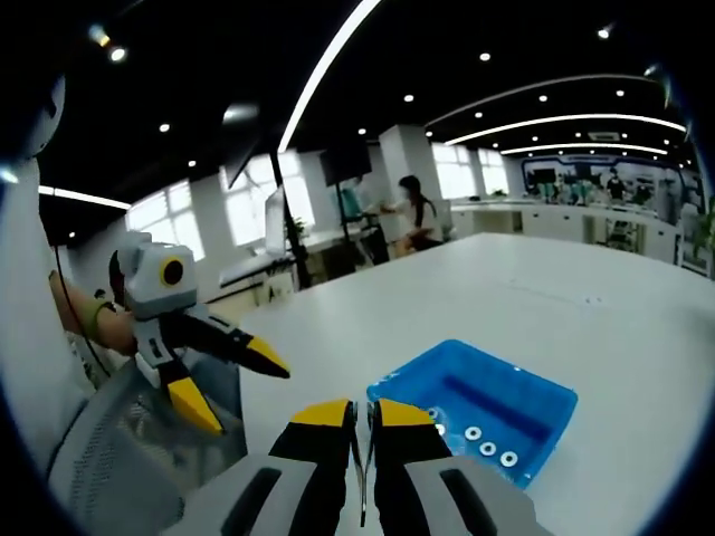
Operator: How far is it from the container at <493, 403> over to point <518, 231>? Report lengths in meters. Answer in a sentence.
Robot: The container at <493, 403> and point <518, 231> sit about 4.06 meters from each other.
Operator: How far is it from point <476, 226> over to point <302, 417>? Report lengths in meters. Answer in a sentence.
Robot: Point <476, 226> and point <302, 417> sit about 3.26 meters from each other.
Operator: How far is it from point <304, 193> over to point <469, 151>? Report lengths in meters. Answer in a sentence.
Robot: Point <304, 193> and point <469, 151> sit about 4.28 meters from each other.
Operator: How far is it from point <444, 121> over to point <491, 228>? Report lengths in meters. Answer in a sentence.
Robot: Point <444, 121> and point <491, 228> sit about 2.43 meters from each other.
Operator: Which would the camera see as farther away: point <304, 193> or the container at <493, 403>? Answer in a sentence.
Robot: Measured from the camera, the farther of point <304, 193> and the container at <493, 403> is point <304, 193>.
